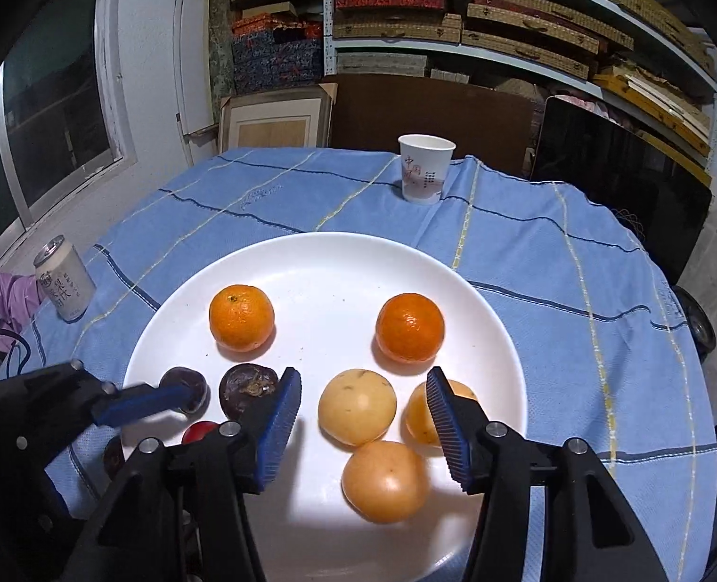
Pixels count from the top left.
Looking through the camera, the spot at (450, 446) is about 80 mm away.
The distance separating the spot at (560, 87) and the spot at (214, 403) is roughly 1442 mm.
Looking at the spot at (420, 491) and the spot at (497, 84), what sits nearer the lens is the spot at (420, 491).
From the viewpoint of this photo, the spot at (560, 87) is 756 mm away.
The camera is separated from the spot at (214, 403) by 165 mm.
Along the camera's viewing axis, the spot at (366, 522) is 116 mm out.
